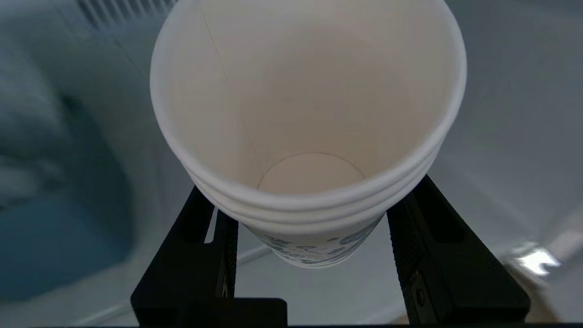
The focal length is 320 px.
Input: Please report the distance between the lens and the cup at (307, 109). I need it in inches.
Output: I'd say 5.4 inches.
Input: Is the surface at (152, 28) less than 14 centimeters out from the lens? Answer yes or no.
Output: no
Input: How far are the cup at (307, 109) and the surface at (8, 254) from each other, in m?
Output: They're about 0.158 meters apart.
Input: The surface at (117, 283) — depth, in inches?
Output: It's about 7.5 inches away.
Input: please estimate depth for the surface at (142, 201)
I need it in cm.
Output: 22.8 centimeters.
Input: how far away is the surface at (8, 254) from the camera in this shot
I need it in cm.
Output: Somewhere near 14.9 centimeters.
